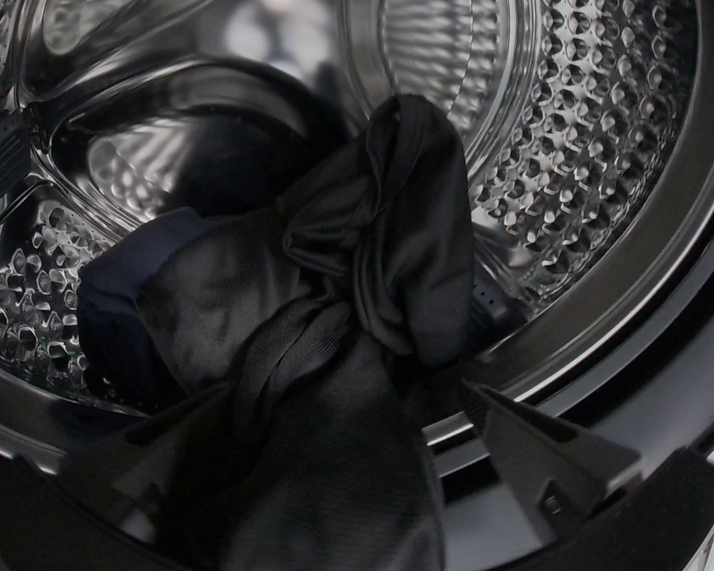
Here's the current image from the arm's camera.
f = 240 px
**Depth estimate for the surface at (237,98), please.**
143 mm.

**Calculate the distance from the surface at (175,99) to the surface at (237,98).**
52 mm.

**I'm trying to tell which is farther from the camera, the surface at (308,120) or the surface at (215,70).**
The surface at (308,120).

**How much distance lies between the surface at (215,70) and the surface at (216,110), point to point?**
33 mm.

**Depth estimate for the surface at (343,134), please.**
189 mm.

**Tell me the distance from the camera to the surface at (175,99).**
127 mm.

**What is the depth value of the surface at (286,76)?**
139 mm.

